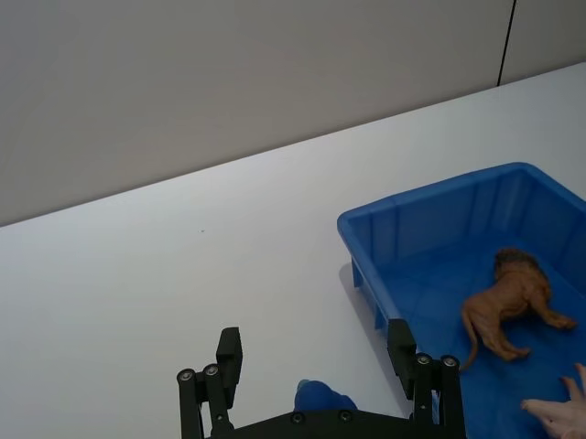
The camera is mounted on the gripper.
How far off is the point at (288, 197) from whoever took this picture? 42.6 cm
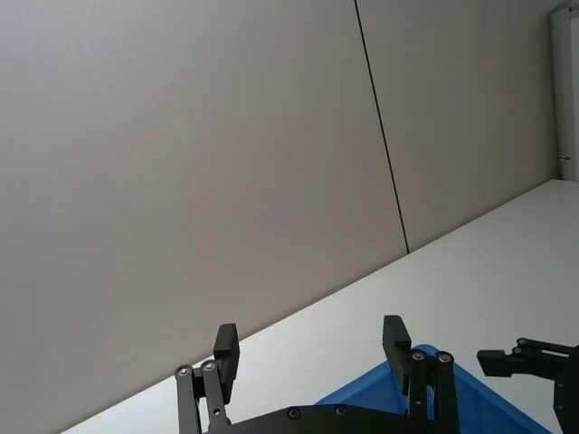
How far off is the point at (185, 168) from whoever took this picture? 49.5 cm
